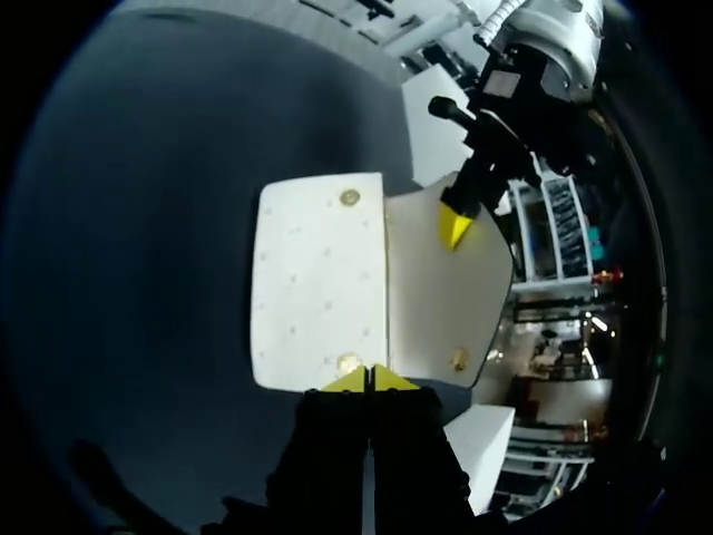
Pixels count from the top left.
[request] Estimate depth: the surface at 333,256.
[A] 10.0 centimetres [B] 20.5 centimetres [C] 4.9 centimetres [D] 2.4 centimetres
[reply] B
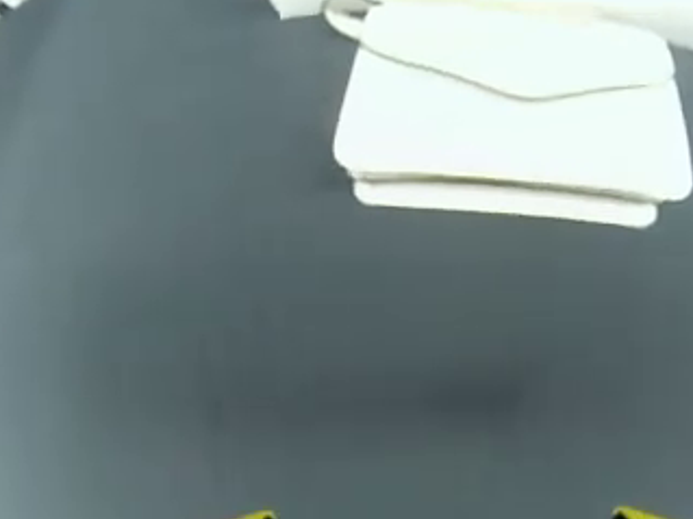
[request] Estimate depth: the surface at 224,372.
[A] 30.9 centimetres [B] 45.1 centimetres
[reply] A
